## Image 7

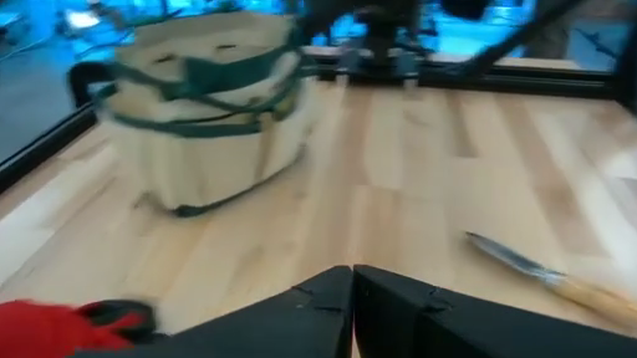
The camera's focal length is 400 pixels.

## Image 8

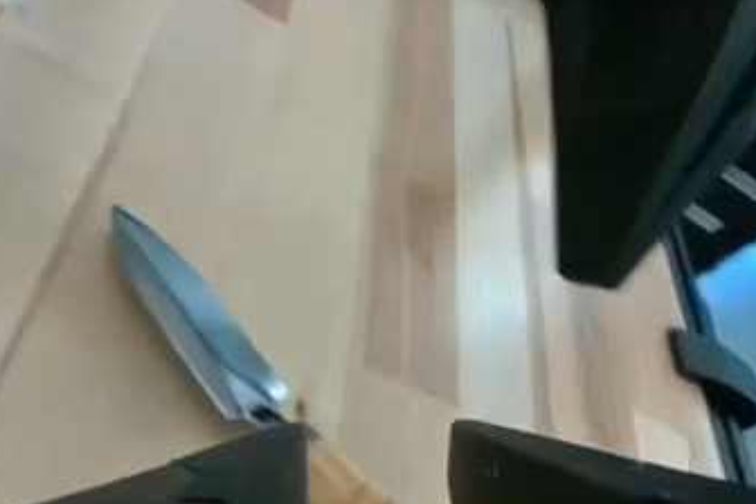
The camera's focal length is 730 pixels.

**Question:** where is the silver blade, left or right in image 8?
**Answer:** left

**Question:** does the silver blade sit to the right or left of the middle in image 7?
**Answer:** right

